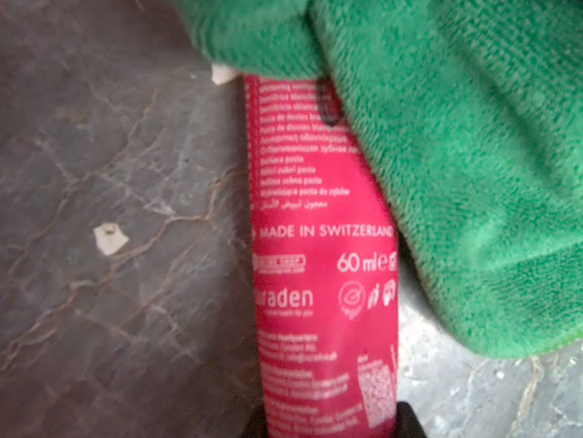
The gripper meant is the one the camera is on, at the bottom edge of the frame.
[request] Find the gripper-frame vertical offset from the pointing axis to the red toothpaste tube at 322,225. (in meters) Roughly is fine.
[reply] up: 0.05
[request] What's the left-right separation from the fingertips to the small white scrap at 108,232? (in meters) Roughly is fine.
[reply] left: 0.05
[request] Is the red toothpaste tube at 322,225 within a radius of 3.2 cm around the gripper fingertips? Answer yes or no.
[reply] no
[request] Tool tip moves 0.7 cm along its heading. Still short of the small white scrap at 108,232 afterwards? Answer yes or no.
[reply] yes
